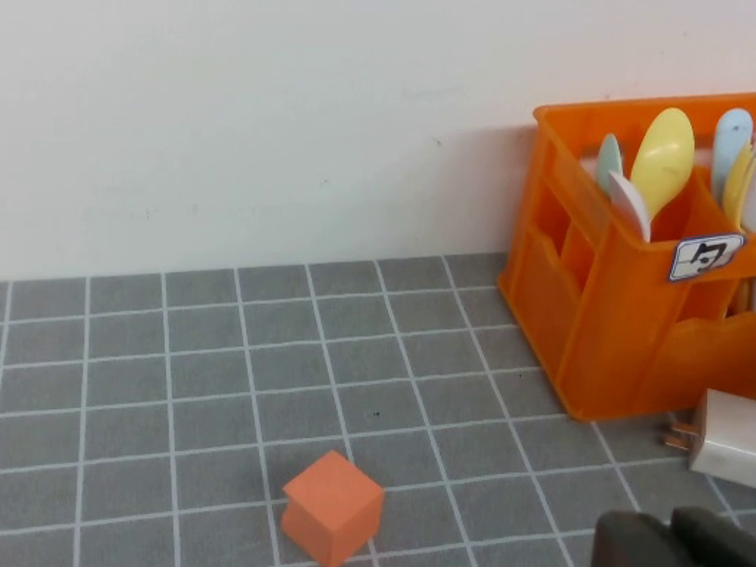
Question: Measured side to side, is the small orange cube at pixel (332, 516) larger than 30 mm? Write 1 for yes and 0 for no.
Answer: 1

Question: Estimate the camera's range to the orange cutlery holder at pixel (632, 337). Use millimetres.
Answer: Estimated at 473 mm.

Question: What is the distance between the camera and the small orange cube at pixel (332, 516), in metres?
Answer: The camera is 0.420 m from the small orange cube at pixel (332, 516).

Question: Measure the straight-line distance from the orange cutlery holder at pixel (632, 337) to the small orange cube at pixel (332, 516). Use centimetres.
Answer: I'd say 19.3 cm.

